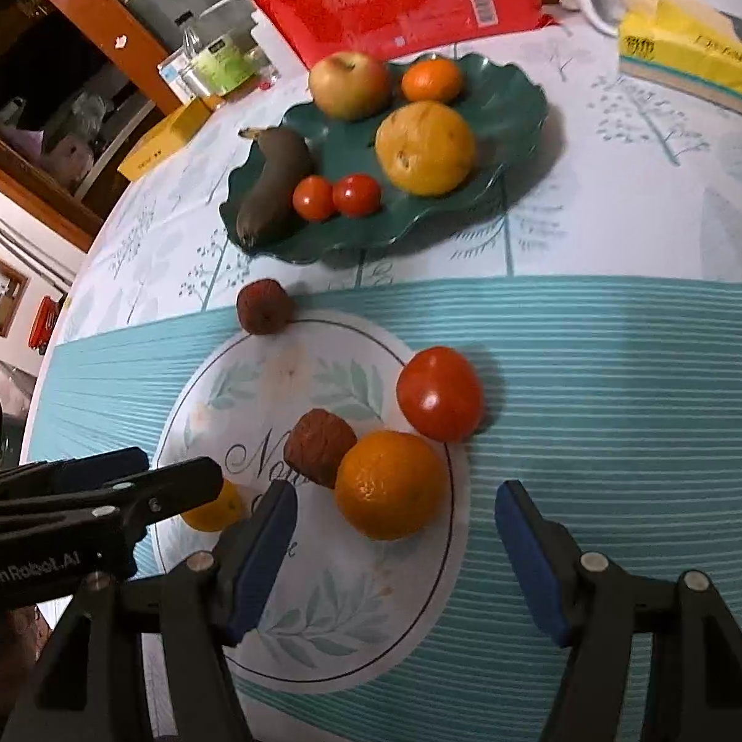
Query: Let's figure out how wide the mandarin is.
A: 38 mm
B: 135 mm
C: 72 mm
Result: A
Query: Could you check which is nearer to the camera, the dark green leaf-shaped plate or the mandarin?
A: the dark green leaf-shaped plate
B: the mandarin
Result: B
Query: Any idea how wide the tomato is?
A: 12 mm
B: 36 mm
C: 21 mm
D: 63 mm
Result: B
